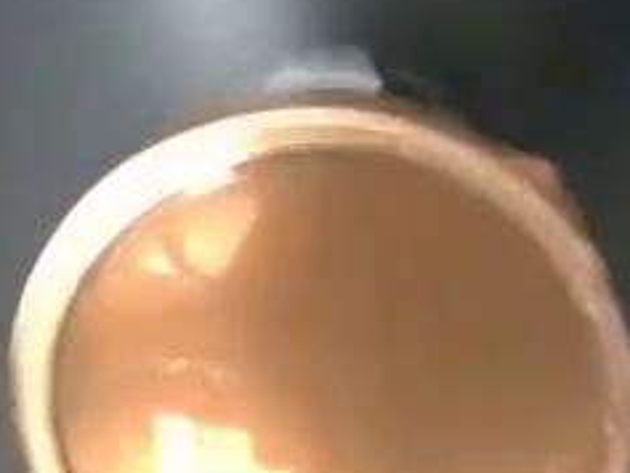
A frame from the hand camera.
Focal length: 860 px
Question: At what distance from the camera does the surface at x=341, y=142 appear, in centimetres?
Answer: 8 cm

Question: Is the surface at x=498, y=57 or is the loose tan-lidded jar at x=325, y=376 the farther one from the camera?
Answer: The surface at x=498, y=57

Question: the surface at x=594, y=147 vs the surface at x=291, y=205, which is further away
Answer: The surface at x=594, y=147

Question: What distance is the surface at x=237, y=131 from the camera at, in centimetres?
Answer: 8 cm

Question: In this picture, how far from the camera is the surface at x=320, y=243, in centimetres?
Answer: 8 cm

